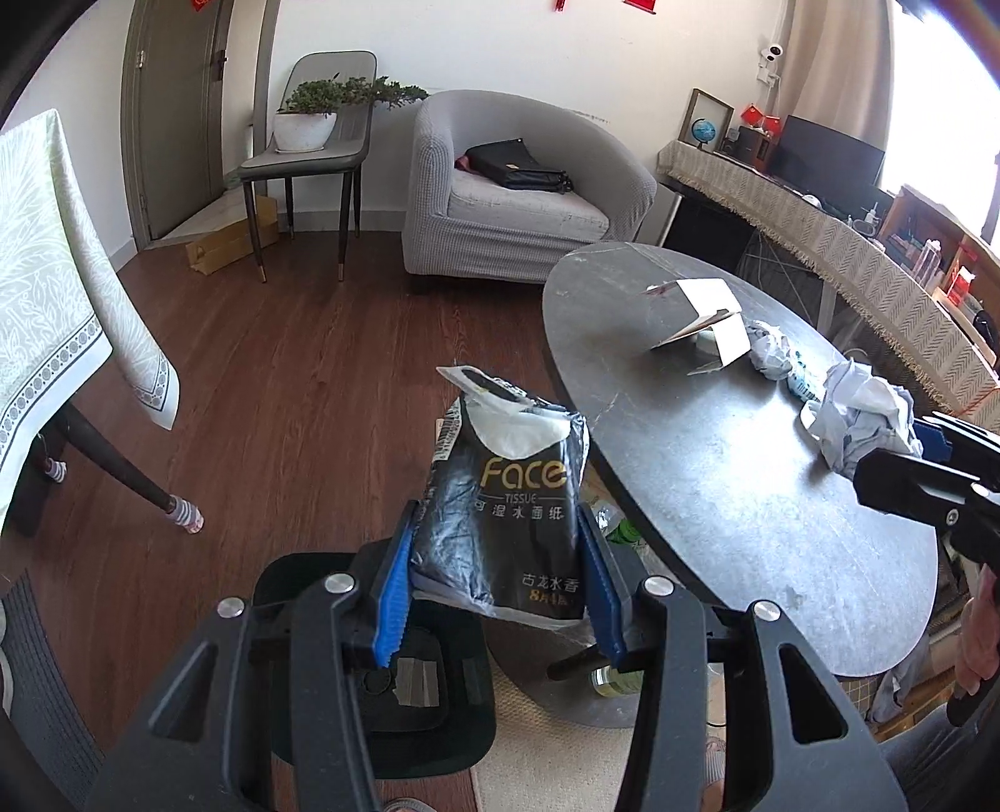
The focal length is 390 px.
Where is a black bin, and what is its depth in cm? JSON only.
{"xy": [375, 681], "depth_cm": 45.1}
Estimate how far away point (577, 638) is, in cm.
45.1
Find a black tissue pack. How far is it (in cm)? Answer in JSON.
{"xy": [507, 500], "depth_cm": 10.9}
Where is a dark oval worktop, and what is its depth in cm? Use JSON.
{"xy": [719, 500], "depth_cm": 15.9}
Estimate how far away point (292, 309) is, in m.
1.032
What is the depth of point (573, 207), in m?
1.006
